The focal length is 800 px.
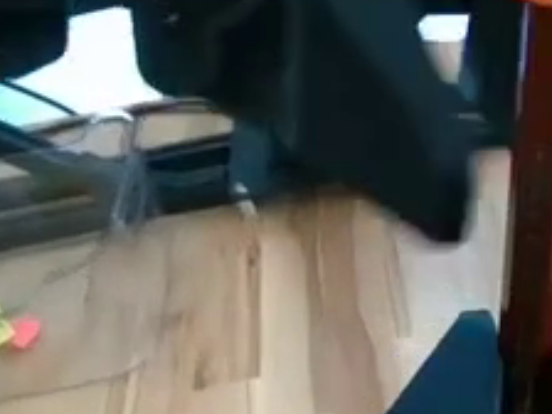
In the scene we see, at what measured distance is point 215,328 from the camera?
1.869ft

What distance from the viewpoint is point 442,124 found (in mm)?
98

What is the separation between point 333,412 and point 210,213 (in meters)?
0.23

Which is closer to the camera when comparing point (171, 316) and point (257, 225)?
point (171, 316)

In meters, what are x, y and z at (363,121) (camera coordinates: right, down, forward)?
(0.012, -0.011, 0.107)

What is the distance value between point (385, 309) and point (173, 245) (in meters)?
0.19

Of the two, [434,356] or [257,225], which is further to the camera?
[257,225]

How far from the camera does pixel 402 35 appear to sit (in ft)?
0.34

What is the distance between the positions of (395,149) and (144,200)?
58.7cm

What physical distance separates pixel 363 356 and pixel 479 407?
17.63 inches

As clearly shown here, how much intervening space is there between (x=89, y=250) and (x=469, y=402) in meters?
0.61

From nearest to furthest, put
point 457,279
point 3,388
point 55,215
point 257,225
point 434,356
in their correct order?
point 434,356, point 457,279, point 3,388, point 257,225, point 55,215

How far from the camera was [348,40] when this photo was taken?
104 mm

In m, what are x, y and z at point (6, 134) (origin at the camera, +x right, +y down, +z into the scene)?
(-0.192, -0.053, 0.646)

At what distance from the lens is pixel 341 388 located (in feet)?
1.64

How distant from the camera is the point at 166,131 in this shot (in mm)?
770

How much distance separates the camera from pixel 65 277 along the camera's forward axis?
653 mm

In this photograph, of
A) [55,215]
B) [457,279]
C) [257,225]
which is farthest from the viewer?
[55,215]

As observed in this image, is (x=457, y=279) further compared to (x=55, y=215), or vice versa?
(x=55, y=215)

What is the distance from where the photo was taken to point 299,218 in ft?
2.08

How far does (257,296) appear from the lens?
581mm

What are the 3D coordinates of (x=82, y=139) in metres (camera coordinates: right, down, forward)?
(-0.154, -0.056, 0.712)

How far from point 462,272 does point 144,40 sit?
437 millimetres
